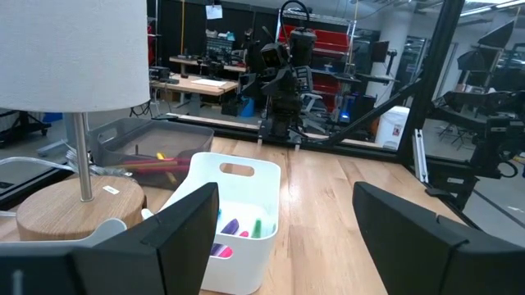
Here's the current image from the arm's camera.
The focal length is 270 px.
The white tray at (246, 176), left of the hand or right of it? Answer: left
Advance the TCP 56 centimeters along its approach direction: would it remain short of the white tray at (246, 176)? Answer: no
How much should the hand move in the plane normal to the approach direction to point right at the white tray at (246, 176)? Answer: 4.2 centimeters to the left and 14.0 centimeters down
